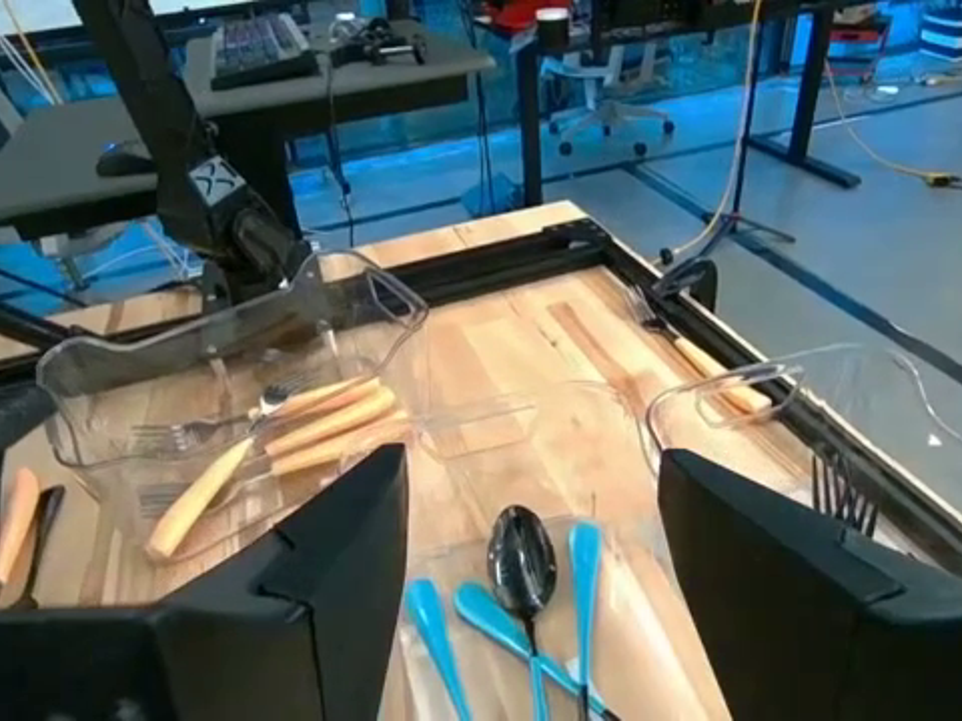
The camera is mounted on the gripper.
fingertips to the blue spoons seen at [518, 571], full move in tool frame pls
6 mm to the right; 196 mm down; 218 mm forward
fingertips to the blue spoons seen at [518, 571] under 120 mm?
Nope
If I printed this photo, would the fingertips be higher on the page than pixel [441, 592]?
Yep
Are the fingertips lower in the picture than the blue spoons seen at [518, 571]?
Nope
